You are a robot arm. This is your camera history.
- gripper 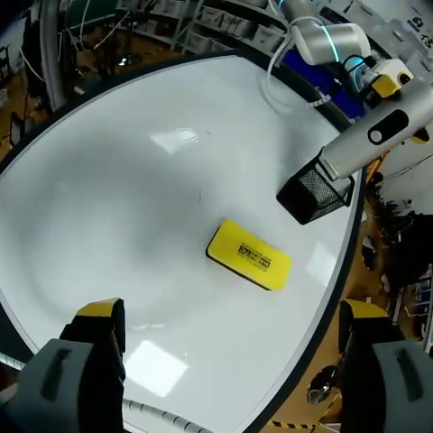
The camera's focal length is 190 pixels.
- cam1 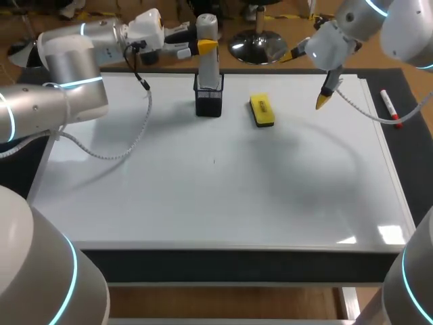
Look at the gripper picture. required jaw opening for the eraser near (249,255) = 5.1 cm
